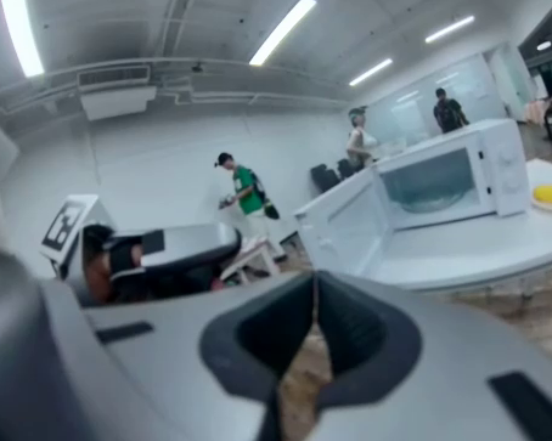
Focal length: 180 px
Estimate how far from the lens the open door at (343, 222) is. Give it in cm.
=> About 41 centimeters.
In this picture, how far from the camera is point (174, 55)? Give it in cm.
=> About 197 centimeters.
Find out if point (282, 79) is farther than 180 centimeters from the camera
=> Yep.
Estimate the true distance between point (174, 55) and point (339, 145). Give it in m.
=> About 4.52 meters.
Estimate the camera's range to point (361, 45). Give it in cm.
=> About 304 centimeters.
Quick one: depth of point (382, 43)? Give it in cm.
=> About 280 centimeters.
